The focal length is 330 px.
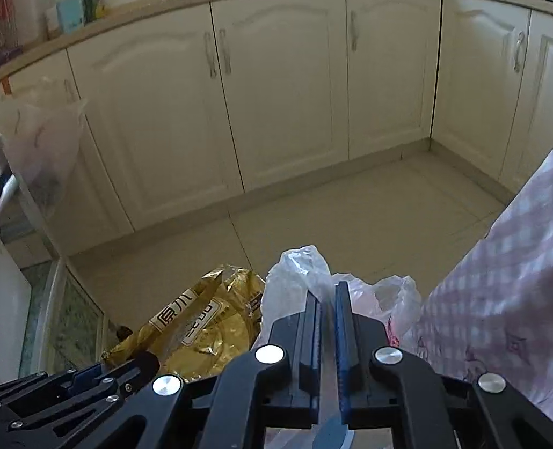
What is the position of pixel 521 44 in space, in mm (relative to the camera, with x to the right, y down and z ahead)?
(746, -565, 708)

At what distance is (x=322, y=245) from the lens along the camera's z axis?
3.498 ft

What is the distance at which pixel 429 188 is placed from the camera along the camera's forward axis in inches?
47.44

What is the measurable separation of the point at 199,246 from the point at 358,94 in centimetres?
77.7

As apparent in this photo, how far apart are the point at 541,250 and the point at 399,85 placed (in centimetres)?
116.0

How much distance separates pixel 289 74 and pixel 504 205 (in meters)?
0.938

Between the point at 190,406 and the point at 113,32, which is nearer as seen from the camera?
the point at 190,406

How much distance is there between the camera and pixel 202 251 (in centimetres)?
112.2

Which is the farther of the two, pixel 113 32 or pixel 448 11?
pixel 448 11

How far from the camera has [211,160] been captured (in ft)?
3.537

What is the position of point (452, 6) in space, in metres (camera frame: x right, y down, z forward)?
(0.624, -0.815, 0.902)

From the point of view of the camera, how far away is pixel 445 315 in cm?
29.4

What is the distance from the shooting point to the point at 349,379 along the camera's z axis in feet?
0.235

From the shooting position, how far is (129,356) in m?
0.177

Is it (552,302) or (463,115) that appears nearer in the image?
(552,302)

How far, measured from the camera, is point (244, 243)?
1.126 meters

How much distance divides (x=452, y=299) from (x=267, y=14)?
90.2cm

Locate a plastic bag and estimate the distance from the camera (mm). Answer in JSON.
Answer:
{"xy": [47, 144], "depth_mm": 711}
